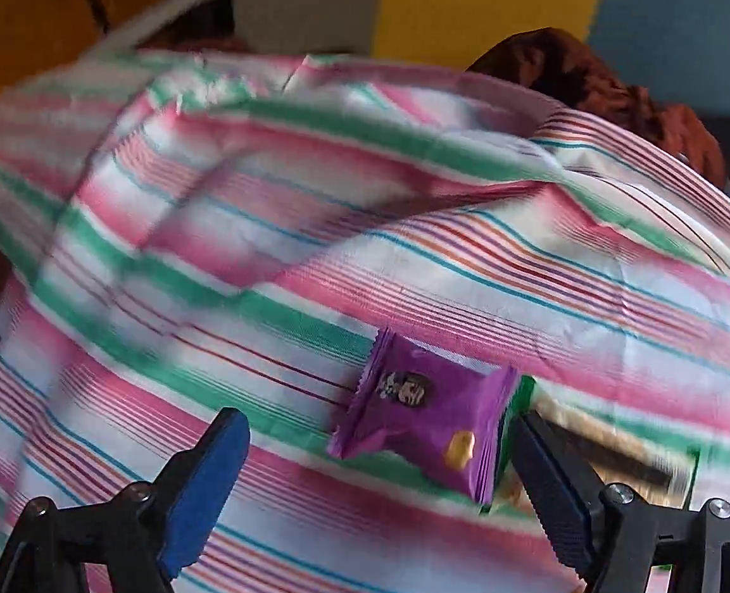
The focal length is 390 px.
Measured from the camera, point (654, 127) is 10.6 inches away.
From the camera, point (644, 61) is more distant than point (625, 331) by 10.3 inches.
Point (475, 81) lies at roughly 9.7 inches from the camera.
Between point (478, 299) and point (547, 109), the one more in the foreground is point (478, 299).
